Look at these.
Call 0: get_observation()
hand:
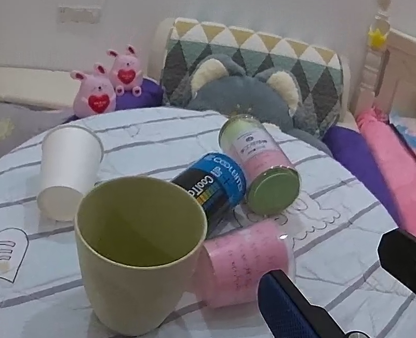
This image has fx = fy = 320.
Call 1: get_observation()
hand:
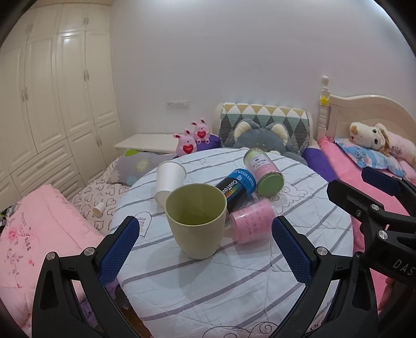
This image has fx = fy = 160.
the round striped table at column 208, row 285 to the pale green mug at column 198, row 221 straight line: 105 mm
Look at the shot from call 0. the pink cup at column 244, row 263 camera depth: 230 mm
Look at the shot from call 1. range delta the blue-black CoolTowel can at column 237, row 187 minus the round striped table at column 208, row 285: 110 mm
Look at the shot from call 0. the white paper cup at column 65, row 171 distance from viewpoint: 279 mm
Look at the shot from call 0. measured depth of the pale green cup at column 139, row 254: 234 mm
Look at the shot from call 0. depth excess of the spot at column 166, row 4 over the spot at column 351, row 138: 235 mm
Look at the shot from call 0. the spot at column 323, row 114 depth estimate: 1063 mm
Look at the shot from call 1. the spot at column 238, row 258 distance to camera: 215 mm
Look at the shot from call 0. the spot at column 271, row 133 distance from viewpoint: 550 mm
